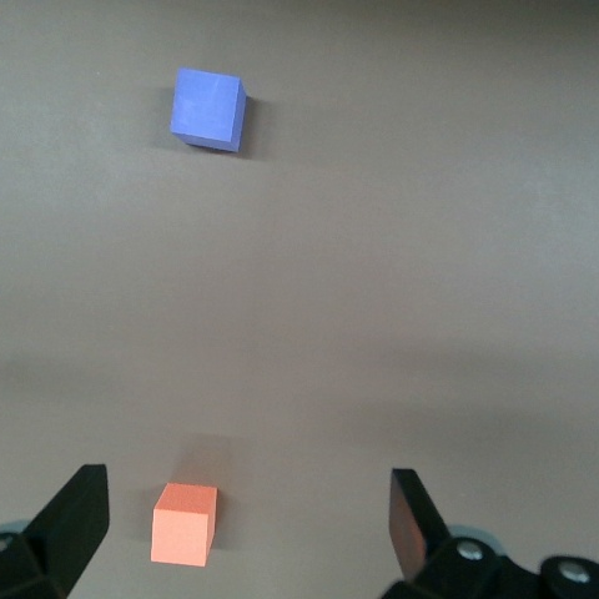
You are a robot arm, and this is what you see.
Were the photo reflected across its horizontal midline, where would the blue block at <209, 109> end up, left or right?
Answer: Left.
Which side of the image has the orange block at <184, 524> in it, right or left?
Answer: Left.
